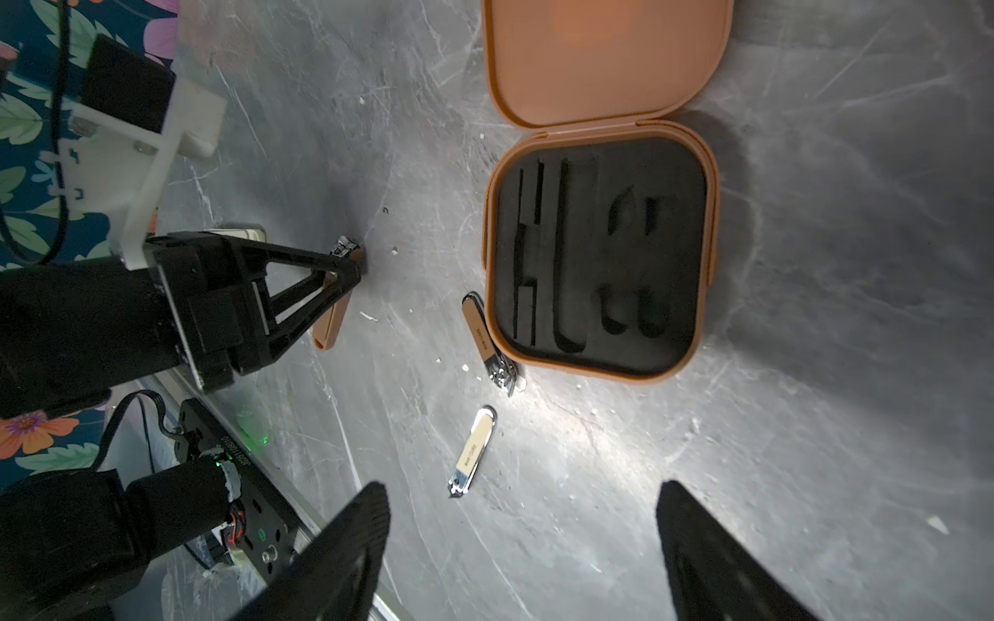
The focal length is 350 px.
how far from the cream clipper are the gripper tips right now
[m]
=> 0.122
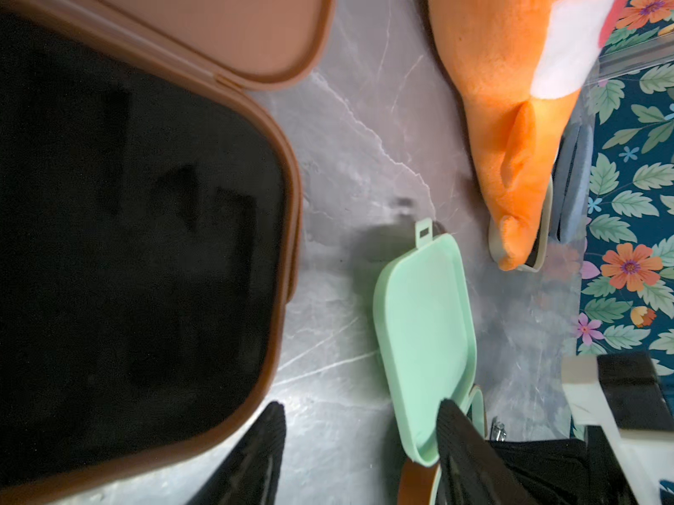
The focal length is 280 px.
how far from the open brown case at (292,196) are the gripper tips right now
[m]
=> 0.076
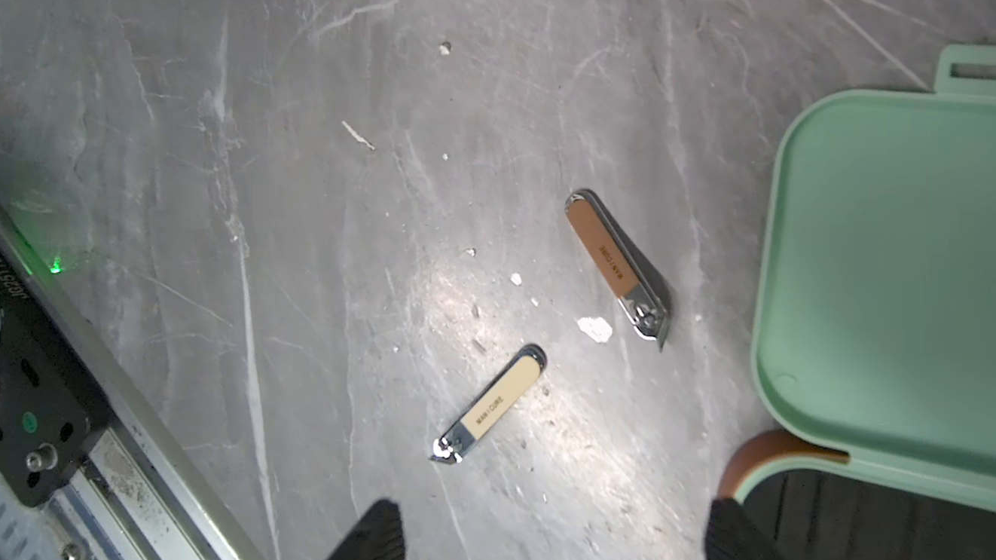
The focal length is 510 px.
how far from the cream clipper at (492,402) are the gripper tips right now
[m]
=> 0.105
